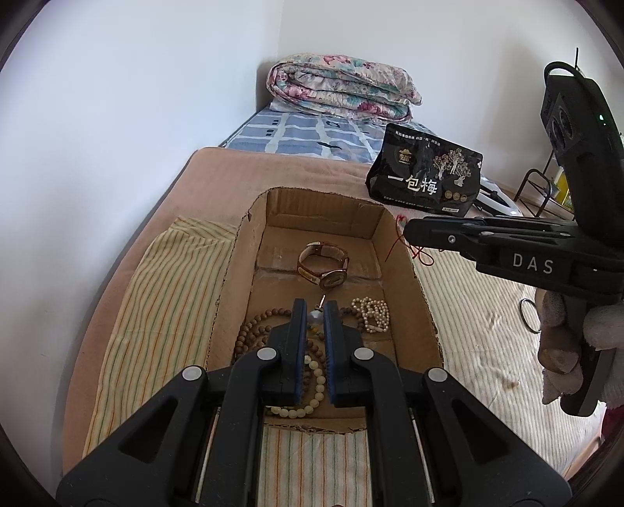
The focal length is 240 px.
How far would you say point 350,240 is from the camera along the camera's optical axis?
1.095 ft

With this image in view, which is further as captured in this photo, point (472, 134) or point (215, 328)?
point (472, 134)

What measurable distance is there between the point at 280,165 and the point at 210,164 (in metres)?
0.153

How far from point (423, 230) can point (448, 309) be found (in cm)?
18.5

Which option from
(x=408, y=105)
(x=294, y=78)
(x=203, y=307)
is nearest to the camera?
(x=203, y=307)

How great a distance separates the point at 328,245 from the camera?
287 mm

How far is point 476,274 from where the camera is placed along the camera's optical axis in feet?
1.068

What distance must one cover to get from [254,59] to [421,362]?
107.8 cm

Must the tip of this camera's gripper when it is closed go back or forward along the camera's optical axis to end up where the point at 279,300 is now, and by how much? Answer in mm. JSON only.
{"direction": "forward", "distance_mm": 117}

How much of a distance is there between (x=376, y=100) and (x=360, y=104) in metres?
0.087

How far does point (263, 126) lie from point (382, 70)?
2.040 feet

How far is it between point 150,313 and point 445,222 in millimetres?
279

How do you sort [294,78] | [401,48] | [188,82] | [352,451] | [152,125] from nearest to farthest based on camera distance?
[352,451]
[152,125]
[188,82]
[294,78]
[401,48]

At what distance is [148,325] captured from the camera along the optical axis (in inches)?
7.75

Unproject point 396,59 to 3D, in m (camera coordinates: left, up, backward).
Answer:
(-0.539, 1.212, -1.145)

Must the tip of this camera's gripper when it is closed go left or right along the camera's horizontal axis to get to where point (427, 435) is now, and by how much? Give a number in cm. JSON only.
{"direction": "right", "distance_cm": 3.5}

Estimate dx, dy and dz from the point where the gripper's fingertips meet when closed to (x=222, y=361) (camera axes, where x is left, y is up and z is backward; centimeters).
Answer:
(6.8, -5.3, -2.8)

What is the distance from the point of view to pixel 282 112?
98.7 centimetres

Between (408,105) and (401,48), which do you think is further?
(401,48)

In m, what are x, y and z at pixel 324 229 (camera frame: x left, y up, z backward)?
(-0.016, 0.023, -0.334)

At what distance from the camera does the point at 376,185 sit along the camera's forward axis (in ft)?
1.391

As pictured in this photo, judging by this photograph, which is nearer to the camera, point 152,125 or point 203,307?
point 203,307

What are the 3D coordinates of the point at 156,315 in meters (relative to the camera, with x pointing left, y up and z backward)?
(0.165, -0.073, -0.207)

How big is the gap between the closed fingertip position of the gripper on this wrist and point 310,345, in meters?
0.095

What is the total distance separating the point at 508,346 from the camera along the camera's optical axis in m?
0.226

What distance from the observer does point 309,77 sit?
0.880 meters

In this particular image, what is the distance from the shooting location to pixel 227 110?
628 millimetres
